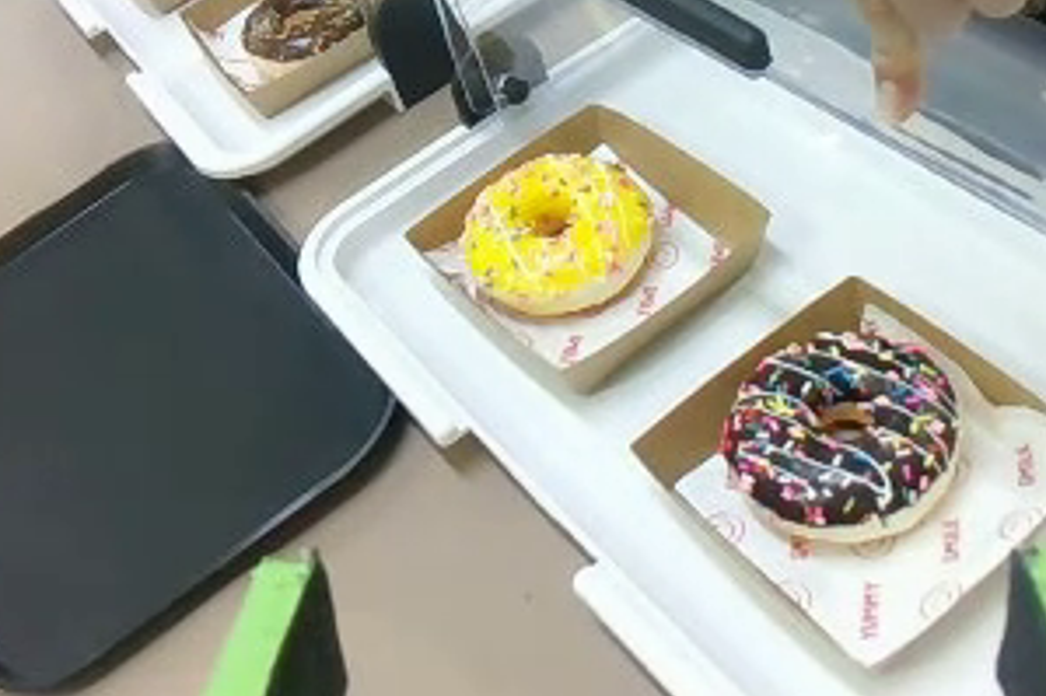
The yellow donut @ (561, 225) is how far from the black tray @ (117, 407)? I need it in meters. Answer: 0.262 m
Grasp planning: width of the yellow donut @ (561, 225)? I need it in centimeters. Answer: 9.4 cm
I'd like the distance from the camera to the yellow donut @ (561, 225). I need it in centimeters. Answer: 62.5 cm
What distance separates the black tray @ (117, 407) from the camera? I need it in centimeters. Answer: 63.7 cm
